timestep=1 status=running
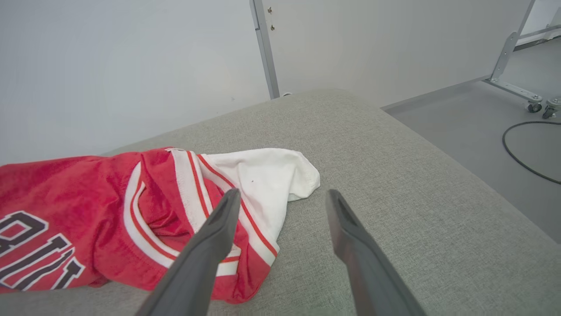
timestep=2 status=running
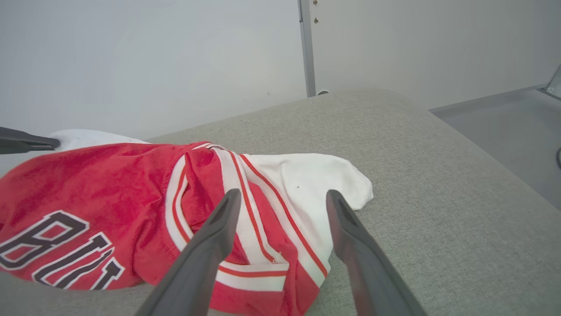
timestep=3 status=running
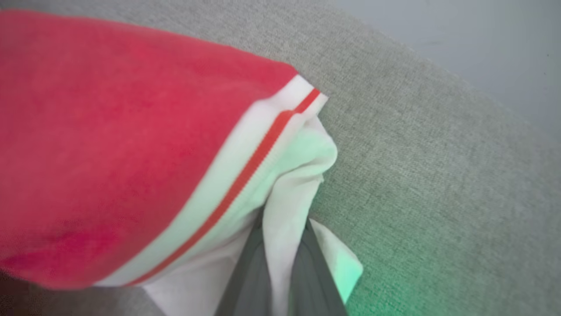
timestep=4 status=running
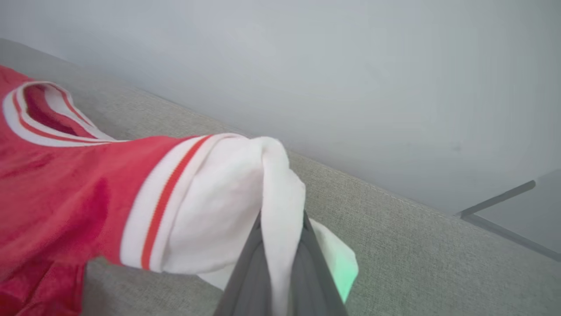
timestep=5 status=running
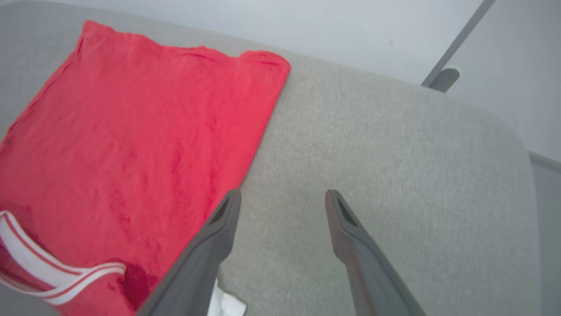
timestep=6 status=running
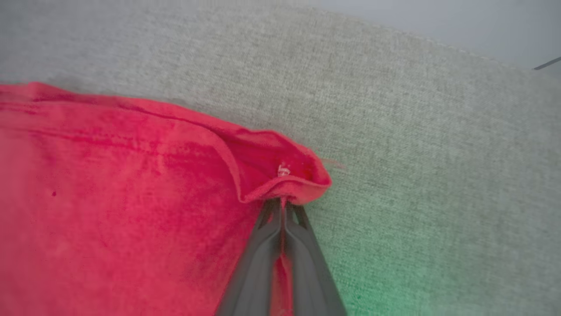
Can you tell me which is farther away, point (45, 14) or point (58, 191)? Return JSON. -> {"estimate": "point (45, 14)"}
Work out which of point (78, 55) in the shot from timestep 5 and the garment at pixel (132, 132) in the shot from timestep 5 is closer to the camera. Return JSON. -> {"estimate": "garment at pixel (132, 132) in the shot from timestep 5"}
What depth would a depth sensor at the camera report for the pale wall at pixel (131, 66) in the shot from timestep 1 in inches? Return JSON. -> {"estimate_in": 18.0}
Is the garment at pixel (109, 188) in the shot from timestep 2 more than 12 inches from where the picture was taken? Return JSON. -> {"estimate": false}
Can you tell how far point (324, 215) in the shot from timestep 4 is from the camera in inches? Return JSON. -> {"estimate_in": 7.7}
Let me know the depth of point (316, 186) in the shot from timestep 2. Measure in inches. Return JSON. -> {"estimate_in": 7.6}
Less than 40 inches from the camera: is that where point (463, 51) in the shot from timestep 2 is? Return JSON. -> {"estimate": true}
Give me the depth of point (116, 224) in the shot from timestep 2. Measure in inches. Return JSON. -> {"estimate_in": 6.7}
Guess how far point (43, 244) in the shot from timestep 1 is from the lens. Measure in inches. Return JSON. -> {"estimate_in": 6.3}
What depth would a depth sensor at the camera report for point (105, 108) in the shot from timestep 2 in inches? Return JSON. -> {"estimate_in": 19.6}
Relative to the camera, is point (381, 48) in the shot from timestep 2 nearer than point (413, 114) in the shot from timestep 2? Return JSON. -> {"estimate": false}
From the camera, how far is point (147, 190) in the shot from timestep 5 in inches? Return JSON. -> {"estimate_in": 9.6}
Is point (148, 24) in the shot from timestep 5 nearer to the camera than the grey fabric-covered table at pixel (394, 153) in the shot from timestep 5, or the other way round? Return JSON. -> {"estimate": "grey fabric-covered table at pixel (394, 153) in the shot from timestep 5"}
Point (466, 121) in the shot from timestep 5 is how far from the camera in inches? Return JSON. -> {"estimate_in": 11.7}
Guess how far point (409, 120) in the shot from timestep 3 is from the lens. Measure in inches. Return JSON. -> {"estimate_in": 4.6}
